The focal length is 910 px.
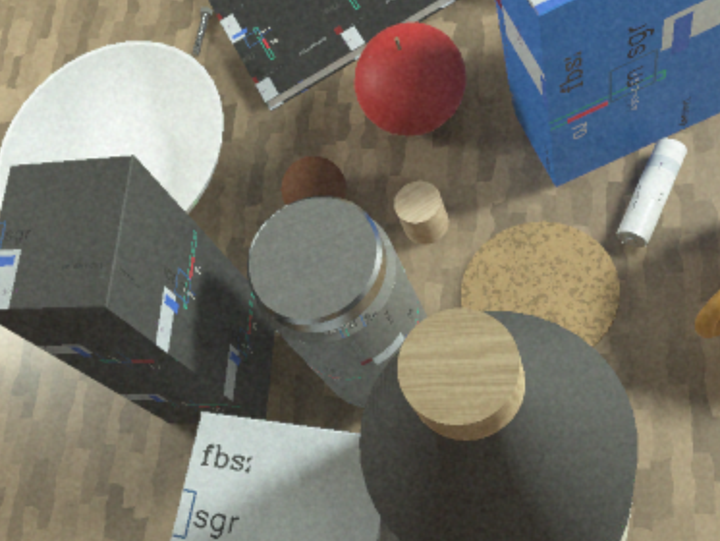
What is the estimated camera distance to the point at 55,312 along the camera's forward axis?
392mm

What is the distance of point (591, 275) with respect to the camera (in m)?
0.55

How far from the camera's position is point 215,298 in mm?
496

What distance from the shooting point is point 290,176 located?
58.6cm

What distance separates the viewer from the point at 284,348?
22.97 inches

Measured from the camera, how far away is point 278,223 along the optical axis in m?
0.45

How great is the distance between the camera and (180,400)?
52.3 cm

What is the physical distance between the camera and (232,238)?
62.6 centimetres

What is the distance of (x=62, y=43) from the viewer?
740mm
